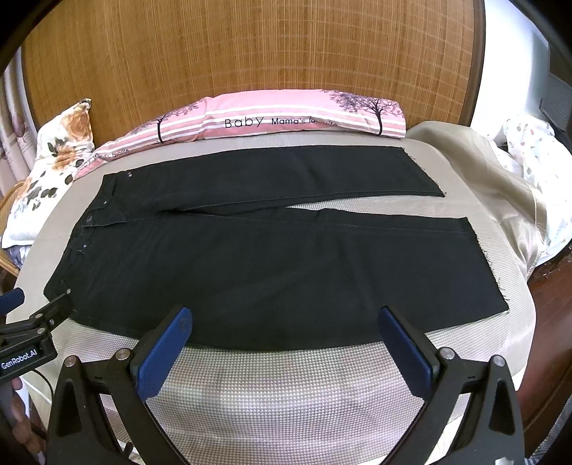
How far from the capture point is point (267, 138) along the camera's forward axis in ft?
1.61

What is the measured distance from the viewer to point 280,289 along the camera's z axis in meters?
0.24

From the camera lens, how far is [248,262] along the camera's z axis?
0.880 feet

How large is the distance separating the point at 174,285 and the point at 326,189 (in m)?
0.27

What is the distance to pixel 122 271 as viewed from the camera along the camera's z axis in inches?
10.01

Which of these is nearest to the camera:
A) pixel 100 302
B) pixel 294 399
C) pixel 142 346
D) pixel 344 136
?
pixel 142 346

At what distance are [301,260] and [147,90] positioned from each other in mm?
762

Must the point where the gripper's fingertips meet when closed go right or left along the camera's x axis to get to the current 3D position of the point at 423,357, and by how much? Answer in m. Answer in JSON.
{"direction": "right", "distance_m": 0.052}

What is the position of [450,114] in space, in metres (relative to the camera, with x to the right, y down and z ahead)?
(0.579, -0.447, 0.509)

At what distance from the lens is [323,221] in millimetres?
310

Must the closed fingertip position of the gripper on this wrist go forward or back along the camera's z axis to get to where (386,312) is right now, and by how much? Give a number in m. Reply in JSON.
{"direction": "back", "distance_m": 0.027}

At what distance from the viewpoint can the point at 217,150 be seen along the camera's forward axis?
46.3 centimetres

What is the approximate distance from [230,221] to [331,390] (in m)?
0.25

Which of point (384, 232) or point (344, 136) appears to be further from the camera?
point (344, 136)

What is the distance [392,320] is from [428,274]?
211 mm

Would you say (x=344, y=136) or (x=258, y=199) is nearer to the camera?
(x=258, y=199)

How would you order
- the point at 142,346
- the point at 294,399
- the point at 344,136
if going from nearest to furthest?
the point at 142,346 < the point at 294,399 < the point at 344,136

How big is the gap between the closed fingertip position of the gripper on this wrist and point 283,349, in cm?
10.0

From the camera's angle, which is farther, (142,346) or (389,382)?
(389,382)

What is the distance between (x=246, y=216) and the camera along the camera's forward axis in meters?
0.32

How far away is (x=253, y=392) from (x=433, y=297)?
0.774 feet

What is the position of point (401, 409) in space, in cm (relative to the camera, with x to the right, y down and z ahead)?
(11.7, 16.7, 15.1)

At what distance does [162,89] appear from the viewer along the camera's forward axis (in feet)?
1.69

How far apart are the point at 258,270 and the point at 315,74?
2.005 feet

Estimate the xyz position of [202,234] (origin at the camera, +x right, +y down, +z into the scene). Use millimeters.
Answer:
(-116, -12, 296)

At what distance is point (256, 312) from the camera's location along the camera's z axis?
0.23 metres

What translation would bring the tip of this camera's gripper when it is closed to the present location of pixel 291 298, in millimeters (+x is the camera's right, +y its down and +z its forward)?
(6, 25, 108)
